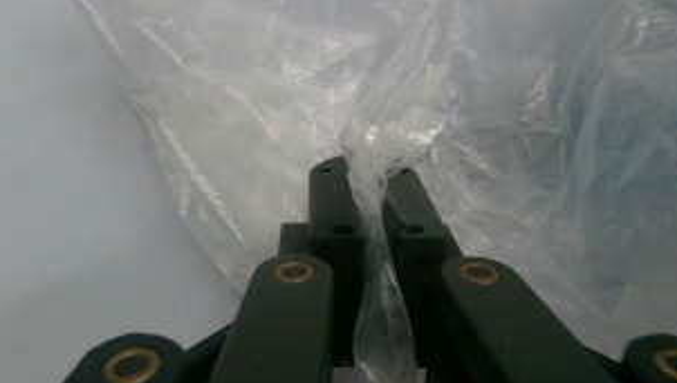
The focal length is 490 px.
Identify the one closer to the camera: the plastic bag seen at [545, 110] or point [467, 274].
Point [467, 274]
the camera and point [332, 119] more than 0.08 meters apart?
Yes
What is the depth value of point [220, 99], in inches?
4.3 inches
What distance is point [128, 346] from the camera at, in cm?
6.1 centimeters
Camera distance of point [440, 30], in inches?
5.1 inches
